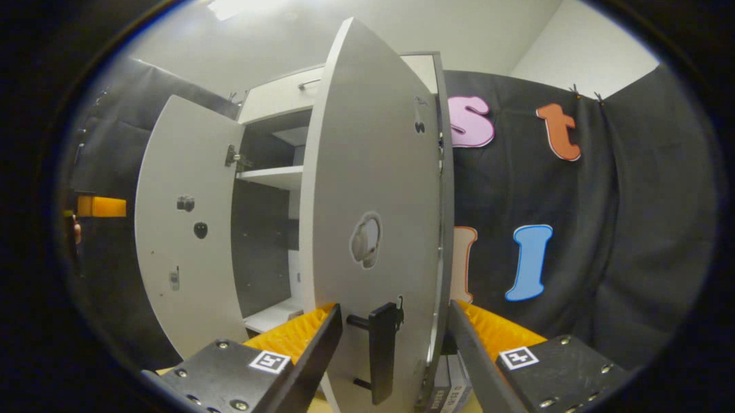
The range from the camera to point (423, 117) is 31.4 centimetres.
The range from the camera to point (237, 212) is 51.2 centimetres.
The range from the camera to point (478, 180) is 64.5 centimetres.
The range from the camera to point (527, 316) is 54.9 centimetres.
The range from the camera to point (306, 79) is 45.0 centimetres.
